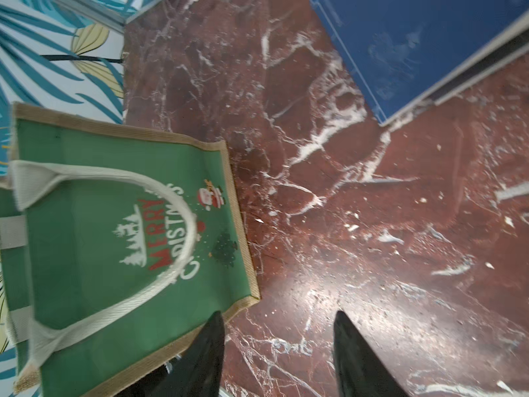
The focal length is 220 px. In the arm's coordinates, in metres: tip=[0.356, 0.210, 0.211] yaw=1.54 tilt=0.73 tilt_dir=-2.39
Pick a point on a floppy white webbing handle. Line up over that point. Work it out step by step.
Floppy white webbing handle: at (36, 178)
Going straight down, the gripper lands at: (367, 247)
Error right in the image ≈ -0.220 m
Error up in the image ≈ 0.064 m
Image right, in the arm's axes = (cos(yaw), sin(yaw)) = (cos(1.54), sin(1.54)) = (0.031, 1.000)
Image up, in the arm's axes = (-sin(yaw), cos(yaw)) = (-1.000, 0.031)
Move = error right × image right + error up × image up = -0.220 × (0.031, 1.000) + 0.064 × (-1.000, 0.031) = (-0.071, -0.218) m
New position = tip + move = (0.356, 0.210) + (-0.071, -0.218) = (0.285, -0.008) m
Length of the move = √((-0.071)² + (-0.218)²) = 0.229 m
Lined up already (within 0.02 m)? 0.229 ≥ 0.02, so no
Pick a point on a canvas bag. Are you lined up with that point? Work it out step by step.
Canvas bag: at (122, 240)
Going straight down, the gripper lands at: (367, 247)
Error right in the image ≈ -0.207 m
Error up in the image ≈ 0.010 m
Image right, in the arm's axes = (cos(yaw), sin(yaw)) = (cos(1.54), sin(1.54)) = (0.031, 1.000)
Image up, in the arm's axes = (-sin(yaw), cos(yaw)) = (-1.000, 0.031)
Move = error right × image right + error up × image up = -0.207 × (0.031, 1.000) + 0.010 × (-1.000, 0.031) = (-0.016, -0.207) m
New position = tip + move = (0.356, 0.210) + (-0.016, -0.207) = (0.340, 0.003) m
Length of the move = √((-0.016)² + (-0.207)²) = 0.208 m
Lined up (within 0.02 m)? 0.208 ≥ 0.02, so no
